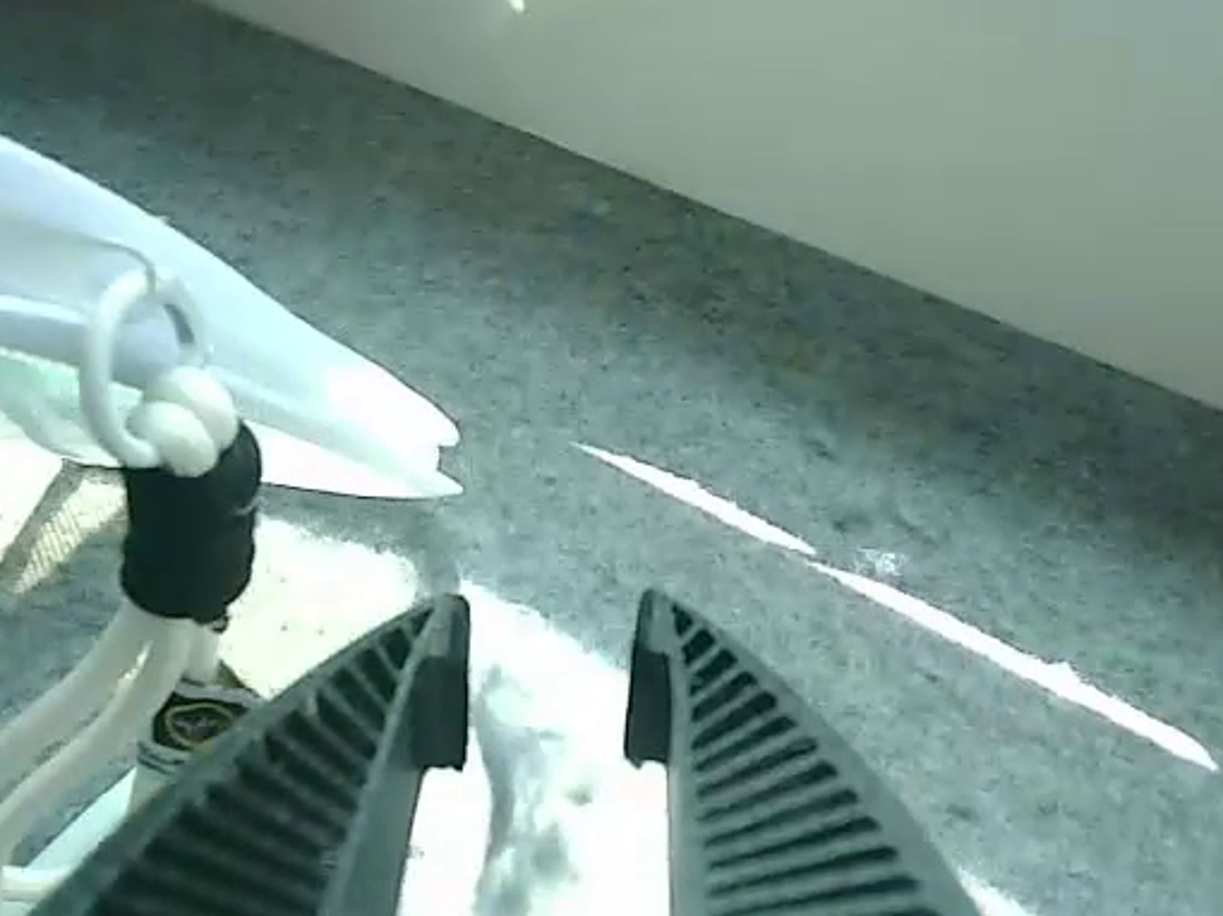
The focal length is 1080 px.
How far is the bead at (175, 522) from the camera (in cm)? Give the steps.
Physical size ≈ 1.5 cm
Edge pixels: (129, 521), (256, 524)
Apparent size = √((256 − 129)² + (524 − 521)²) = 127 px
Depth = focal length × physical size ÷ apparent size = 1080 × 1.5 ÷ 127 = 12.8 cm
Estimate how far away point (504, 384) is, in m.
0.369
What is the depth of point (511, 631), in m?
0.293
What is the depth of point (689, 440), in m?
0.357
